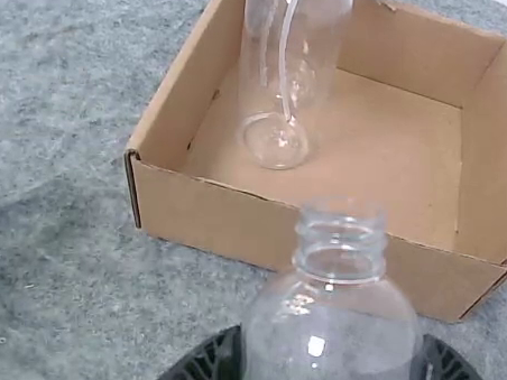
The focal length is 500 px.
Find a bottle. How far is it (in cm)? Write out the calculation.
Location: (332, 337)
Endpoints: (243, 359), (414, 366)
Size in pixels = sqrt((414 - 243)^2 + (366 - 359)^2) = 171 px
Physical size ≈ 4.2 cm
Distance = focal length * physical size / size in pixels = 500 * 4.2 / 171 = 12.3 cm
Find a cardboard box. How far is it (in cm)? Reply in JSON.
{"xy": [420, 126], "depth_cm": 30.7}
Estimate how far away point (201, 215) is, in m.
0.203
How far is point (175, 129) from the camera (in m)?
0.226
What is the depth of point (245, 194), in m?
0.185
